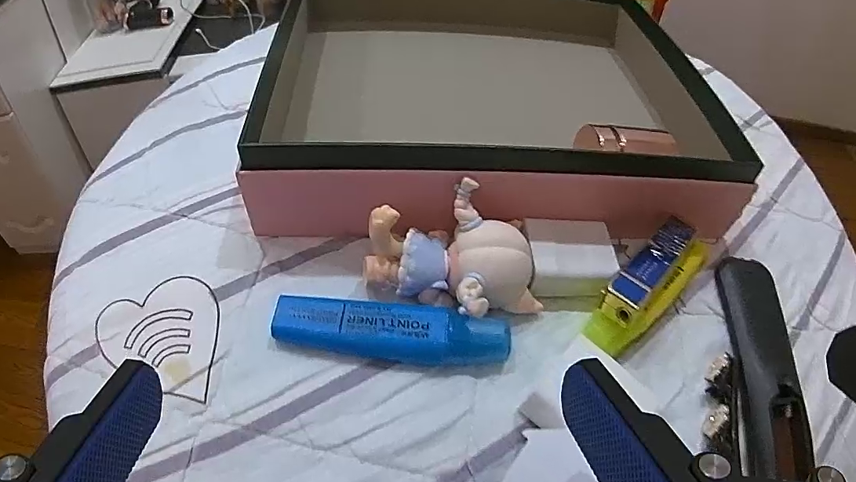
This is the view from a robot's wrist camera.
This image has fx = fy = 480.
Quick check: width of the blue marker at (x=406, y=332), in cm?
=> 2.5 centimeters.
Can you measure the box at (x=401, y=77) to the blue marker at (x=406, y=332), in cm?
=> 20.6 centimeters.
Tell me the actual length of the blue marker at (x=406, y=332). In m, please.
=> 0.103 meters.
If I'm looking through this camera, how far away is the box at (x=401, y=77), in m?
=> 0.338 meters.
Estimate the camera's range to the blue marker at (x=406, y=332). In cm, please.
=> 19.9 centimeters.
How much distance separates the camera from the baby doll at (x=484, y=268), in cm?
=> 20.1 centimeters.
